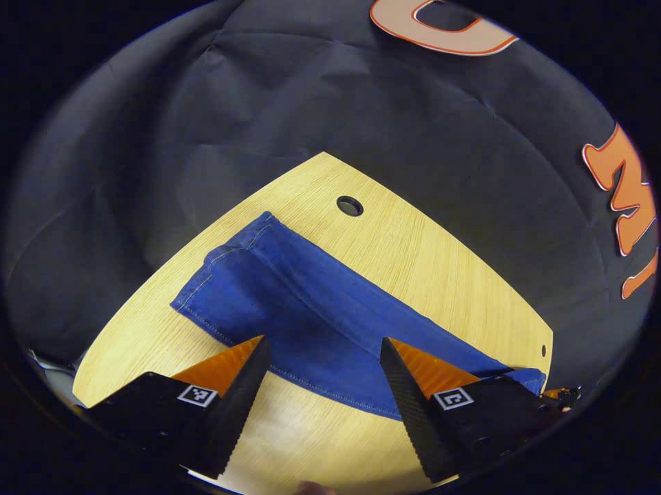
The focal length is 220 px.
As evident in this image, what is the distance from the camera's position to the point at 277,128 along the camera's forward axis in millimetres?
478

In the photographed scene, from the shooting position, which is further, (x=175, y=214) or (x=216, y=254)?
(x=175, y=214)

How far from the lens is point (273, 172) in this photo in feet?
1.893

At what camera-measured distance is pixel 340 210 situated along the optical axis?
1.353 ft

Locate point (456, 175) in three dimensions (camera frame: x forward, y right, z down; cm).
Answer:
(39.2, 26.8, -17.5)

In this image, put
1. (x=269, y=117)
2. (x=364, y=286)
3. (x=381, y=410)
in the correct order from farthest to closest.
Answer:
1. (x=269, y=117)
2. (x=364, y=286)
3. (x=381, y=410)

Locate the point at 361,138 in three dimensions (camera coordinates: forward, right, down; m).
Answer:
(0.449, 0.073, -0.287)

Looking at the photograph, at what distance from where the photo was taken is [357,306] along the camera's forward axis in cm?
30.0

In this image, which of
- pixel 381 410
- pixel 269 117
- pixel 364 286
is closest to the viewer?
pixel 381 410

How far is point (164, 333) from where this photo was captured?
18.3cm

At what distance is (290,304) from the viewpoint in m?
0.264

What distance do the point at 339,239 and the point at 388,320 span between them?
0.549ft

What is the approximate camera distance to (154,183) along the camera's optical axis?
0.462m

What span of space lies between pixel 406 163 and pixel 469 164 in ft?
0.479

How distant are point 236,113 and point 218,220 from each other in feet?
1.230

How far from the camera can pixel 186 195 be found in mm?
551

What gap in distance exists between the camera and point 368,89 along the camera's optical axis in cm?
34.0

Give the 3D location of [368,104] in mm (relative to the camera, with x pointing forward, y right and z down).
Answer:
(372, 81, -346)

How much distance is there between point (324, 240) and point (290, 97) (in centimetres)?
41.2

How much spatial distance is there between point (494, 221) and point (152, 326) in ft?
2.166

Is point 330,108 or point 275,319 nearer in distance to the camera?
point 275,319

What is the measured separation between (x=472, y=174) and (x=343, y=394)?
0.491m

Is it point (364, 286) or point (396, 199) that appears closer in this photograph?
point (364, 286)
